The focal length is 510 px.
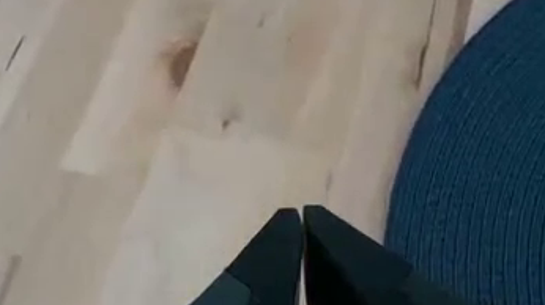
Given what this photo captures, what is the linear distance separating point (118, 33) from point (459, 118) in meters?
0.182

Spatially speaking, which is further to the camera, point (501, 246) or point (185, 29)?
point (185, 29)

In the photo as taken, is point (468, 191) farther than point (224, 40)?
No

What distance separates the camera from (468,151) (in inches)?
9.24

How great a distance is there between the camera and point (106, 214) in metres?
0.241

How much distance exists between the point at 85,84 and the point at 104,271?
0.100 meters

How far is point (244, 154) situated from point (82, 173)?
3.20 inches

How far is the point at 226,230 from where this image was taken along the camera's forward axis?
234 millimetres

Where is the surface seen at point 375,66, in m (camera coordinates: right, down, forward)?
(0.051, -0.043, 0.257)

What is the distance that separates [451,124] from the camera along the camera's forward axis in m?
0.239

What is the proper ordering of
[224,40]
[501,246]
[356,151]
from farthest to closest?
[224,40]
[356,151]
[501,246]

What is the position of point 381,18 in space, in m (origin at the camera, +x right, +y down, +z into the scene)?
(0.057, -0.070, 0.267)

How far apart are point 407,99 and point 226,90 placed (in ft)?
0.294

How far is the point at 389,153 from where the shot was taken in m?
0.241

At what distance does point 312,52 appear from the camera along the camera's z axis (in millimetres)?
263

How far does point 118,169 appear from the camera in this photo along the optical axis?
0.817 feet

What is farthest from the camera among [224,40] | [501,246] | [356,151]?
[224,40]

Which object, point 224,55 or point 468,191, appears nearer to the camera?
point 468,191

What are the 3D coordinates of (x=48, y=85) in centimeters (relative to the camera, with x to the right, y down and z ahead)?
(-12.1, -3.6, 26.9)

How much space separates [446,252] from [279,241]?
0.505 ft

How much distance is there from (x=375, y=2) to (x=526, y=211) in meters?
0.128

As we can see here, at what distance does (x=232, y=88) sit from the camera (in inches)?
10.21

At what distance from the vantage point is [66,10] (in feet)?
0.937
